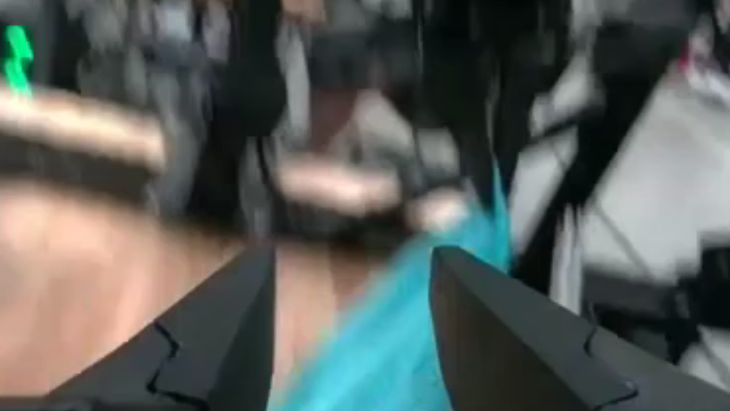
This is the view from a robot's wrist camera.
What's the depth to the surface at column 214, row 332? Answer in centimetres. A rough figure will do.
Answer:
7 centimetres.
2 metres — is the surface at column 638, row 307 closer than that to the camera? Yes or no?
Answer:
Yes.
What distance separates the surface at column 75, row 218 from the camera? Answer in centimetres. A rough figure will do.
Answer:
60 centimetres.
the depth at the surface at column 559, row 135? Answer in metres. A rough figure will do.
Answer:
0.67 metres.
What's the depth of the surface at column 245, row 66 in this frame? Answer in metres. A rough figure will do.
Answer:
0.61 metres.
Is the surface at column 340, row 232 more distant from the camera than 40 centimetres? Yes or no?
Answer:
Yes.
